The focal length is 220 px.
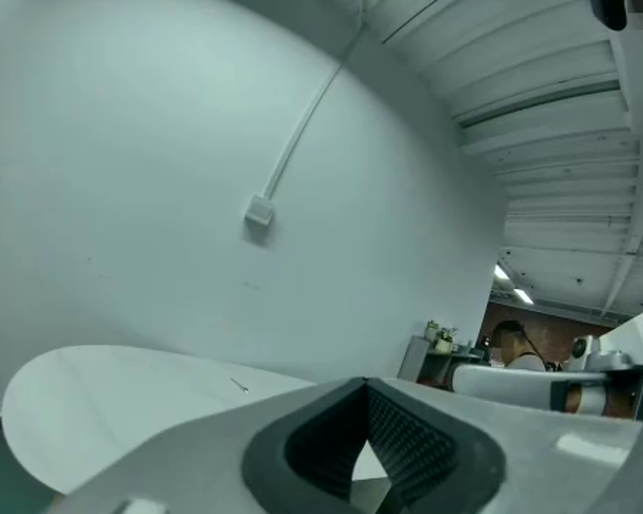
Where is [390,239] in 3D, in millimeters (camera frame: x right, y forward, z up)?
(339, 1034, 89)

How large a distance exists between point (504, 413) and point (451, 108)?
68.12 inches

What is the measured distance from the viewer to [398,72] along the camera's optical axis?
0.99 metres

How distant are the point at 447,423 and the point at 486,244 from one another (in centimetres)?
193.2

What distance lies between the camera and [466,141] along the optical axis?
1.20 m

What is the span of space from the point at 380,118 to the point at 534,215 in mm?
2075

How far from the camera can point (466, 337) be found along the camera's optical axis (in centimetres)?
142.4

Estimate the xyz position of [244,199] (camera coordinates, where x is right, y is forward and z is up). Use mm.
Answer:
(-276, 759, 202)

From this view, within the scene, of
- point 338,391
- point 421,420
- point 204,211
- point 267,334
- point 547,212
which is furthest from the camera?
point 547,212

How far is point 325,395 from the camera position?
89mm

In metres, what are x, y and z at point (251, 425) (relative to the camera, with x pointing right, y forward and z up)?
(-0.027, 0.065, -0.059)

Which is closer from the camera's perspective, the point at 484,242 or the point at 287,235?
the point at 287,235

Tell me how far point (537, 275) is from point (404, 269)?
363.0 cm

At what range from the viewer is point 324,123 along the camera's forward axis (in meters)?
0.85

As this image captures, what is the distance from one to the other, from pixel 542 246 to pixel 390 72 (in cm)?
254.0

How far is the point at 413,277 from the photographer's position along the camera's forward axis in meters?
1.12

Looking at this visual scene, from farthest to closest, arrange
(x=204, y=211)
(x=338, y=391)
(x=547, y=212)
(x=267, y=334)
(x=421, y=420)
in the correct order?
(x=547, y=212)
(x=267, y=334)
(x=204, y=211)
(x=338, y=391)
(x=421, y=420)

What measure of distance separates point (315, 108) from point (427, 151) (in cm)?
70.4

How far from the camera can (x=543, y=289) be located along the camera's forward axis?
9.191 feet

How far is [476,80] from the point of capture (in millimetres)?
872

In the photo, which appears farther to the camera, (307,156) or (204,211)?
(307,156)

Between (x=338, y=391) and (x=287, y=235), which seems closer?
(x=338, y=391)

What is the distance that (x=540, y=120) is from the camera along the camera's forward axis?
2.395 feet
